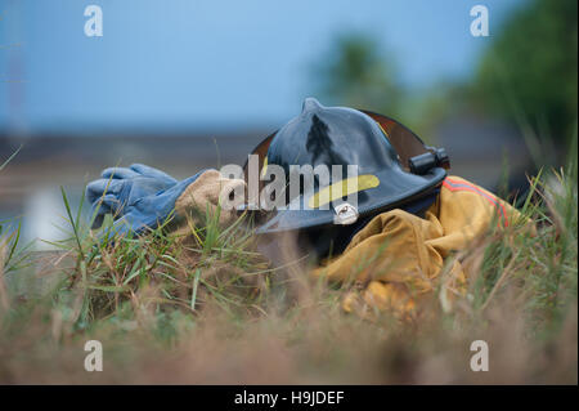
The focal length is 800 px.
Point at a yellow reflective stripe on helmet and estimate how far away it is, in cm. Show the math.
Pixel: (342, 190)
Opposite edges: (308, 202), (376, 177)
Size in pixels = √((376 − 308)² + (202 − 177)²) = 72 px
Real size ≈ 11.0 cm
Depth = focal length × real size ÷ size in pixels = 800 × 11.0 ÷ 72 = 122.2 cm
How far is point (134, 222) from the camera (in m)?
1.282
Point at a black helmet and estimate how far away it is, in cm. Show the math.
Pixel: (344, 147)
Opposite edges: (246, 170), (447, 160)
Size in pixels = √((447 − 246)² + (170 − 160)²) = 201 px
Real size ≈ 31.8 cm
Depth = focal length × real size ÷ size in pixels = 800 × 31.8 ÷ 201 = 126.6 cm
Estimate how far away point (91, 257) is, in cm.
116.9
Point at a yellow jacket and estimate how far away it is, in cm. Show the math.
Pixel: (416, 249)
Opposite edges: (344, 300), (501, 200)
Size in pixels = √((501 − 344)² + (300 − 200)²) = 186 px
Real size ≈ 25.9 cm
Depth = focal length × real size ÷ size in pixels = 800 × 25.9 ÷ 186 = 111.4 cm
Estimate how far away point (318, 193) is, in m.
1.209
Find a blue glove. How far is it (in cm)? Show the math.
Pixel: (135, 197)
Opposite edges: (91, 202), (203, 170)
Size in pixels = √((203 − 91)² + (202 − 170)²) = 116 px
Real size ≈ 19.7 cm
Depth = focal length × real size ÷ size in pixels = 800 × 19.7 ÷ 116 = 135.9 cm
